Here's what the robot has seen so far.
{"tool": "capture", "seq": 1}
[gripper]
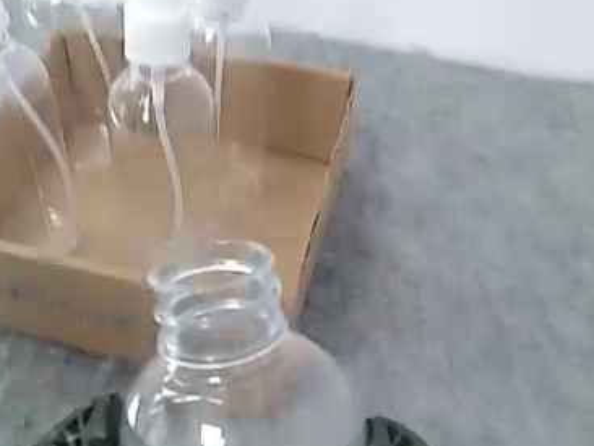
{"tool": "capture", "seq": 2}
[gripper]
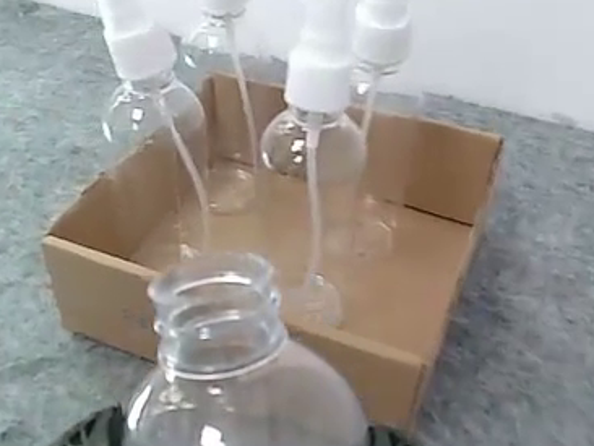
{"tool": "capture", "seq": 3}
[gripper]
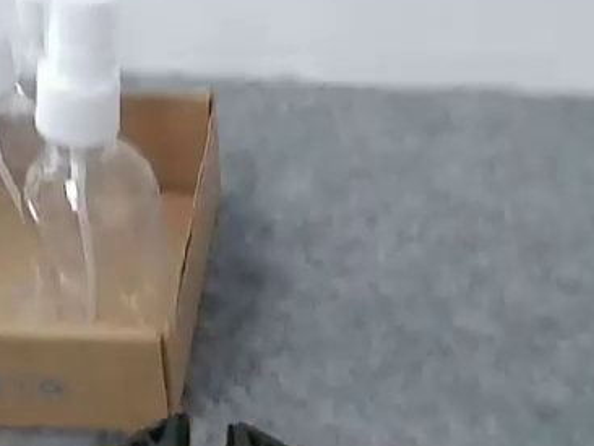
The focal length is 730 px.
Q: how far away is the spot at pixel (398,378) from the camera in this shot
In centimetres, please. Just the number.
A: 32.4
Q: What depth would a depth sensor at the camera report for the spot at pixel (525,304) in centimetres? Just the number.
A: 37.0
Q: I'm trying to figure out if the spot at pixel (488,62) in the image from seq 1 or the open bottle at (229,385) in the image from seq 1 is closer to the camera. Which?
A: open bottle at (229,385) in the image from seq 1
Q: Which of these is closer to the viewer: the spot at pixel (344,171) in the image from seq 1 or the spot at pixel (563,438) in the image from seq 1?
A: spot at pixel (563,438) in the image from seq 1
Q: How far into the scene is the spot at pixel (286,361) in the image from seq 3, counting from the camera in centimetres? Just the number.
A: 32.7
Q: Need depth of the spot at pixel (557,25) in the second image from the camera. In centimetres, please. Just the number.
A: 45.9
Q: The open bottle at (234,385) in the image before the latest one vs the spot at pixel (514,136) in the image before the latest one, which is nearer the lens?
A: open bottle at (234,385) in the image before the latest one
